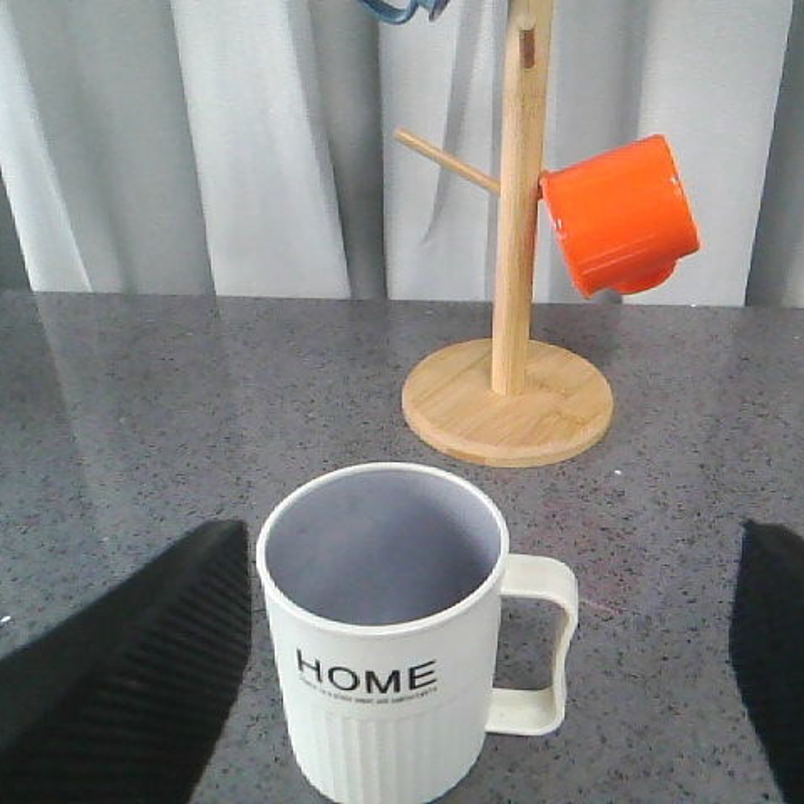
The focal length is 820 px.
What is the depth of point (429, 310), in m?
0.624
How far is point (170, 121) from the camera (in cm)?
58.9
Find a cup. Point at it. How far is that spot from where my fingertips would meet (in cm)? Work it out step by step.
Where the fingertips would meet: at (512, 609), depth ~ 11.7 cm
Cup: at (618, 208), depth ~ 42.1 cm
Ahead = object depth - fingertip depth = 42.1 - 11.7 = 30.4 cm
Right of the fingertips ~ 6.2 cm
Down from the fingertips ~ -12.1 cm
Distance = sqrt(ahead**2 + right**2 + down**2) = sqrt(30.4**2 + 6.2**2 + (-12.1)**2) = 33.3 cm
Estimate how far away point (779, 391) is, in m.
0.545
